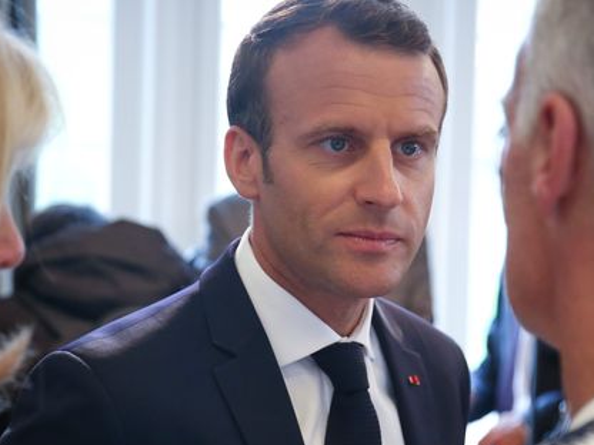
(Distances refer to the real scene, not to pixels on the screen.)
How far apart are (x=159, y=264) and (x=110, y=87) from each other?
1.87 metres

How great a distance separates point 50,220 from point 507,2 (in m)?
2.31

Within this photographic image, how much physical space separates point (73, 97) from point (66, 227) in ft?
5.45

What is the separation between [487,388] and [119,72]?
187cm

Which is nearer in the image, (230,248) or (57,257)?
(230,248)

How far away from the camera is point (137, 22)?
3987mm

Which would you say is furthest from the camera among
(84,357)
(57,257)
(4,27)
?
(57,257)

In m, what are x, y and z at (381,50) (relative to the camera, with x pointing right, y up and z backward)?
(0.13, 0.27, -1.61)

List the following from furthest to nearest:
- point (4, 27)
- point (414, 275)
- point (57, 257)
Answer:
point (414, 275) > point (57, 257) > point (4, 27)

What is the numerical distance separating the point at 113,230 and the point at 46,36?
185 centimetres

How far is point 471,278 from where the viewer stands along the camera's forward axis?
13.6ft

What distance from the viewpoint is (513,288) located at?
1.01m

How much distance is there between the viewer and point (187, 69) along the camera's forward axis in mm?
4036

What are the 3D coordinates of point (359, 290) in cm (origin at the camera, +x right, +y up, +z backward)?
(9, -10, -152)

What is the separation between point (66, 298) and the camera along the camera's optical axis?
2.17m

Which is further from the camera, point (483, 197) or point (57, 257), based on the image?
point (483, 197)

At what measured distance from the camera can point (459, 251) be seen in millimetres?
4075

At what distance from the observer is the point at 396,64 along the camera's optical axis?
160cm

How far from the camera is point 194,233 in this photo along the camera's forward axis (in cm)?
404

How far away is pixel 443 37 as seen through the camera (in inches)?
160

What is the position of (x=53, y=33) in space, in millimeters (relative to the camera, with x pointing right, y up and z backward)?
(-905, 704, -3914)

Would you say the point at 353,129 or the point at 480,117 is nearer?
the point at 353,129

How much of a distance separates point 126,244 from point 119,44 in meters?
1.88
